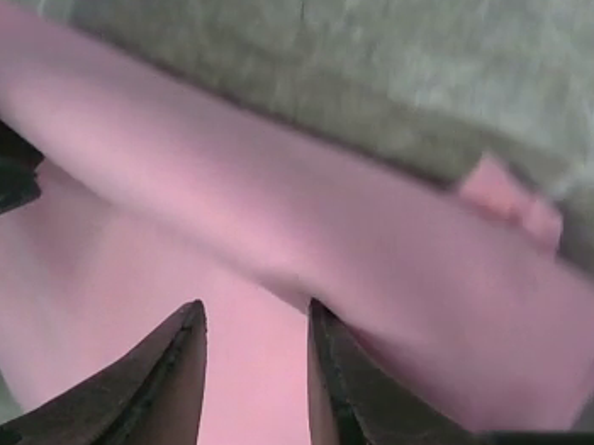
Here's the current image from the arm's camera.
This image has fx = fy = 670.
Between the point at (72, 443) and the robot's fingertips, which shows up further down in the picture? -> The point at (72, 443)
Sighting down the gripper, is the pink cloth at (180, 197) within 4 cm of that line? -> Yes
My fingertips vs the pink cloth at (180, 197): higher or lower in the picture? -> Lower
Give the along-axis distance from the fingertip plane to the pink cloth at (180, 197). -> 4.0 cm
